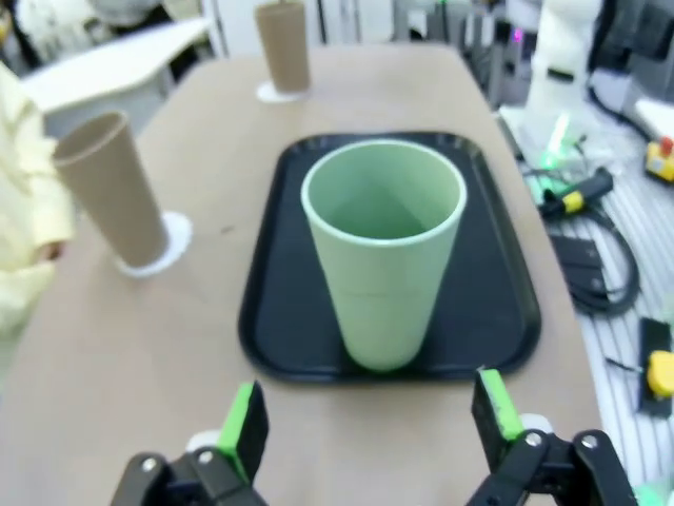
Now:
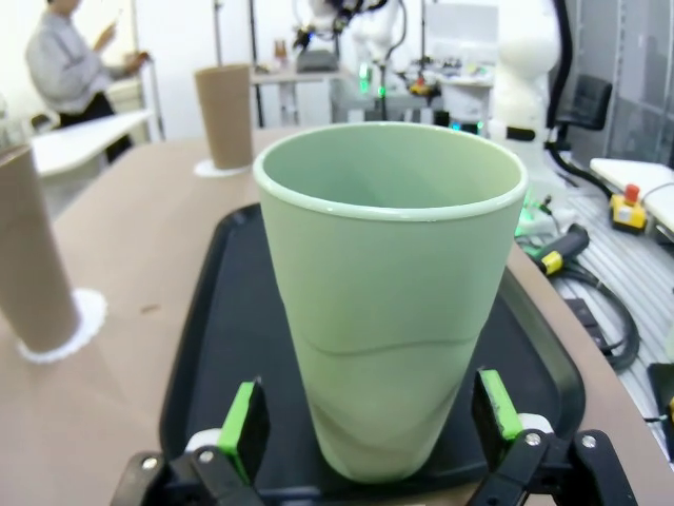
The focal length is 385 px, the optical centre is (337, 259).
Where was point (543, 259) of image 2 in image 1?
[565, 198]
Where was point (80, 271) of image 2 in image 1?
[166, 196]
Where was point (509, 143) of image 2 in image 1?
[548, 85]
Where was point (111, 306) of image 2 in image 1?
[195, 226]
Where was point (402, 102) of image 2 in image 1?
[463, 8]
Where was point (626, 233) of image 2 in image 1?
[656, 182]
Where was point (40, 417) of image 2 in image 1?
[144, 319]
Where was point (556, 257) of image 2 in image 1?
[577, 198]
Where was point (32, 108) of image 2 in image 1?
[82, 13]
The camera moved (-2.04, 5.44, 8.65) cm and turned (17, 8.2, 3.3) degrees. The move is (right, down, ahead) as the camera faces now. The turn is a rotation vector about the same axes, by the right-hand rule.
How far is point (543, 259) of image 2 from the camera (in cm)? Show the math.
Same point in image 1: (565, 198)
Lens distortion: too large to triangulate
Estimated depth ≈ 52.9 cm
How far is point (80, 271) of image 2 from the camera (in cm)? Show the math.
Same point in image 1: (166, 196)
Lens distortion: too large to triangulate
Estimated depth ≈ 34.9 cm
